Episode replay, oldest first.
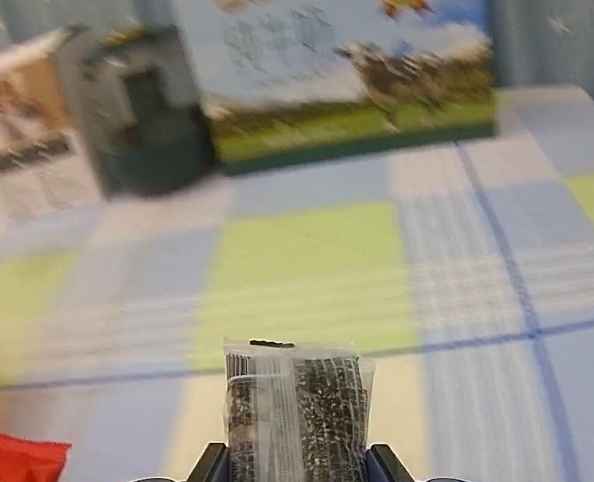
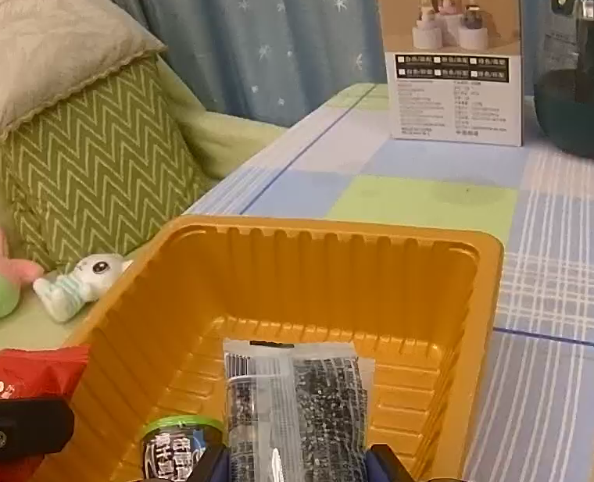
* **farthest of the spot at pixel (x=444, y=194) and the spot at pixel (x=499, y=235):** The spot at pixel (x=444, y=194)
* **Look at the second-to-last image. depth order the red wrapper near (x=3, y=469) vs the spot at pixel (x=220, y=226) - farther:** The spot at pixel (x=220, y=226)
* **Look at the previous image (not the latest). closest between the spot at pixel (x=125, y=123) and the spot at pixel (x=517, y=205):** The spot at pixel (x=517, y=205)
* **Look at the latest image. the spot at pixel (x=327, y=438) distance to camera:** 13.6 cm
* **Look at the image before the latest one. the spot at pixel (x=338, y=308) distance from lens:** 39.3 cm
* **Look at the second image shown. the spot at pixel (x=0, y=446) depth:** 15.2 cm
